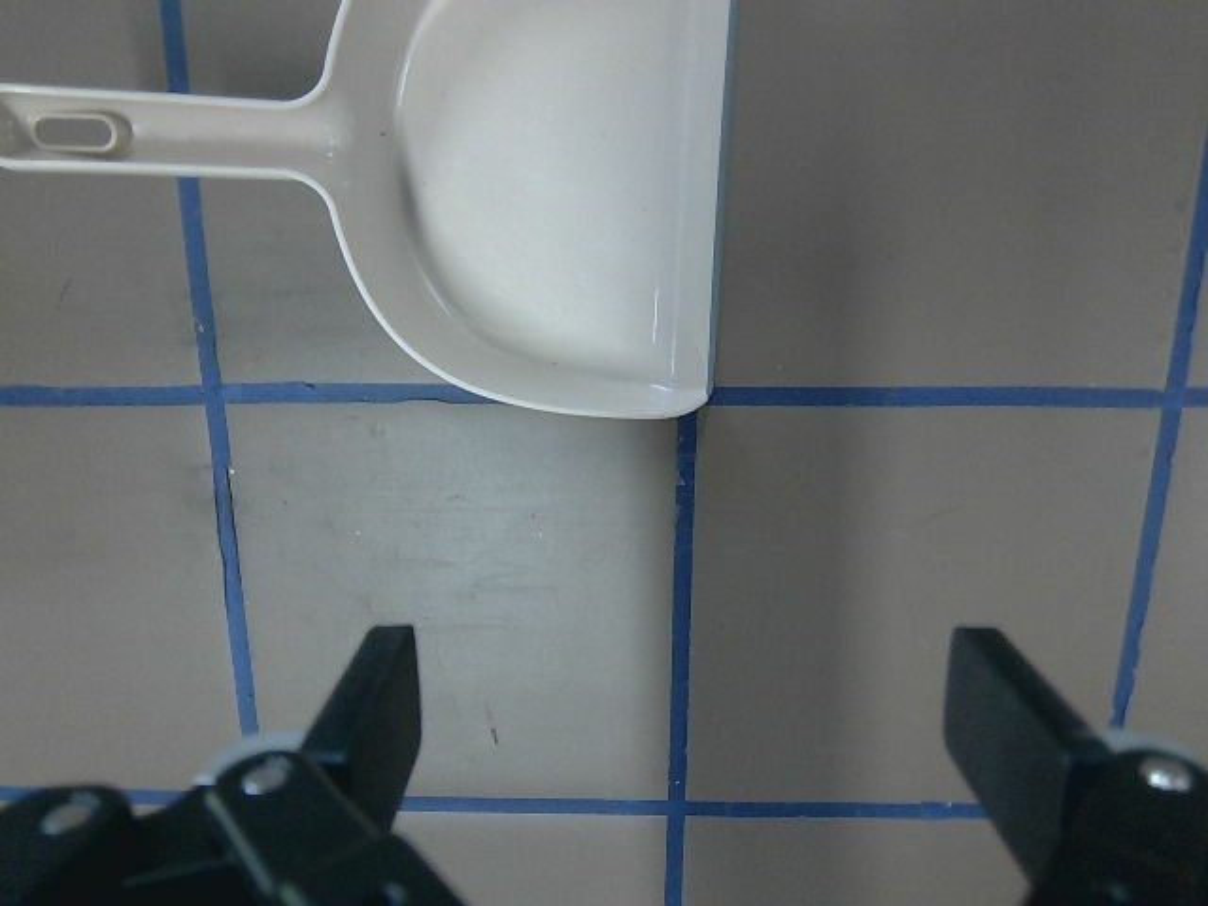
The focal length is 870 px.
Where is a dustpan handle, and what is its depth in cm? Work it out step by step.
Location: (57, 131)
Opposite edges: (167, 174), (170, 95)
Apparent span = sqrt((170 - 167)**2 + (174 - 95)**2) = 79 px
Real span ~ 3.0 cm
Depth = focal length * real span / apparent span = 870 * 3.0 / 79 = 33.0 cm
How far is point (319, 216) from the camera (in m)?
0.421
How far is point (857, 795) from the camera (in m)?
0.472
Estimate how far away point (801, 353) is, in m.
0.432
